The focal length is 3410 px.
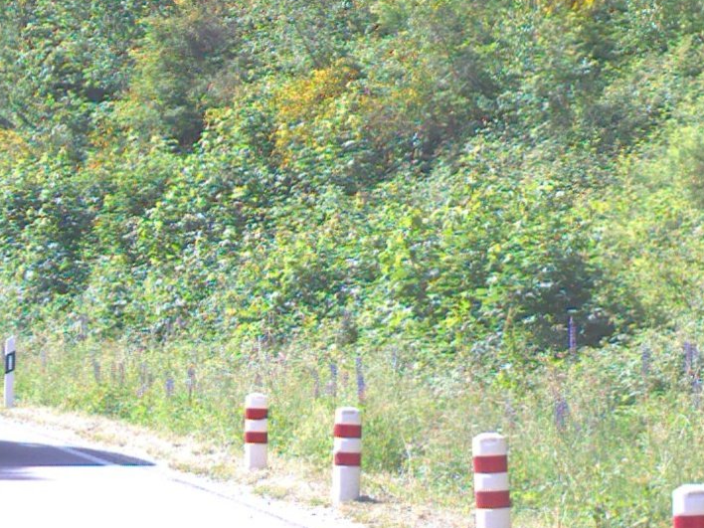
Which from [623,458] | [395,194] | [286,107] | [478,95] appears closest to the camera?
[623,458]

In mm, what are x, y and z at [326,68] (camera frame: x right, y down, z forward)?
(-454, -3498, 61400)

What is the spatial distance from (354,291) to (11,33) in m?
28.2

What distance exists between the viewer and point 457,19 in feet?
175

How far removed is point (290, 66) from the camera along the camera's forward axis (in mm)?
64701

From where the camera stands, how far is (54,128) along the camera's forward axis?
70601 millimetres

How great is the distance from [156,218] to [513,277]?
22.9 m

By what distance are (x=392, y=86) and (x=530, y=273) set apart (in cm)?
2257

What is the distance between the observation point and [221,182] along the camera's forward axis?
5984cm

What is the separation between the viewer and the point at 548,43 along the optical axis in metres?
51.9

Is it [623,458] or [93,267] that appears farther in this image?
[93,267]

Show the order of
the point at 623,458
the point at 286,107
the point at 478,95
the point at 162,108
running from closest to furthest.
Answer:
the point at 623,458
the point at 478,95
the point at 286,107
the point at 162,108

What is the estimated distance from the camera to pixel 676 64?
53.4 metres

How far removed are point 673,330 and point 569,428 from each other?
4.35 meters

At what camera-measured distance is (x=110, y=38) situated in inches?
2793

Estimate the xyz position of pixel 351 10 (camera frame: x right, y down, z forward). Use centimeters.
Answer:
(-1, -446, 6059)

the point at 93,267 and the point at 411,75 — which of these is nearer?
the point at 411,75

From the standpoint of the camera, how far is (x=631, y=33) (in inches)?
2252

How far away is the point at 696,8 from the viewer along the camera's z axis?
181 ft

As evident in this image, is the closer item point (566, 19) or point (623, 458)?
point (623, 458)

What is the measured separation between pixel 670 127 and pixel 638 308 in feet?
53.7

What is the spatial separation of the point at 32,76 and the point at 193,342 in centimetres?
2214

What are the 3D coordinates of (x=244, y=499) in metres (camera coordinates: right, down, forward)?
(-0.83, 1.81, 26.28)
